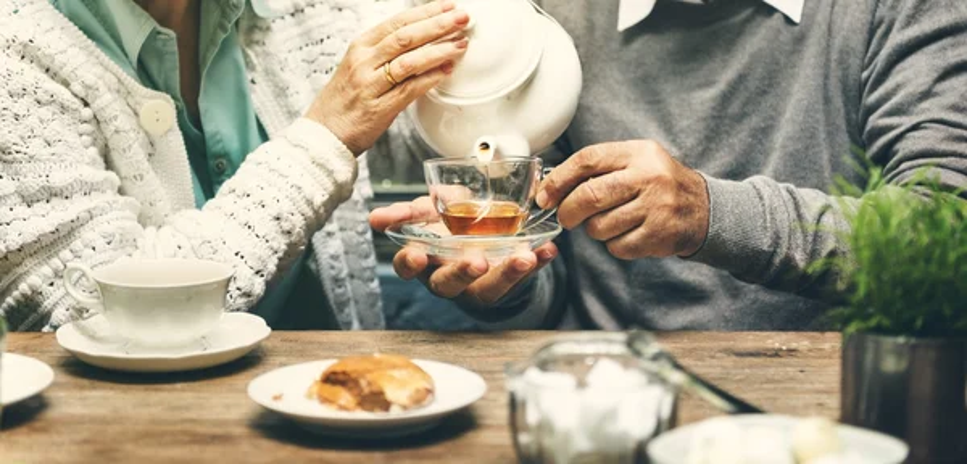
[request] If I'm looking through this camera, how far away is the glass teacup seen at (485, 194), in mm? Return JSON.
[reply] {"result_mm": 1386}
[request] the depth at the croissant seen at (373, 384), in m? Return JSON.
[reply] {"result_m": 1.10}
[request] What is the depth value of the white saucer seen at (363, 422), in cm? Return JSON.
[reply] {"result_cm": 108}
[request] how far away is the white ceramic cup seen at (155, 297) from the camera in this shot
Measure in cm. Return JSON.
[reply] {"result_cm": 123}
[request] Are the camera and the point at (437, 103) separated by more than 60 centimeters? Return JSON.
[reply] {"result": true}
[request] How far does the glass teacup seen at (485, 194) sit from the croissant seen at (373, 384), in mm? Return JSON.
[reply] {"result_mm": 323}
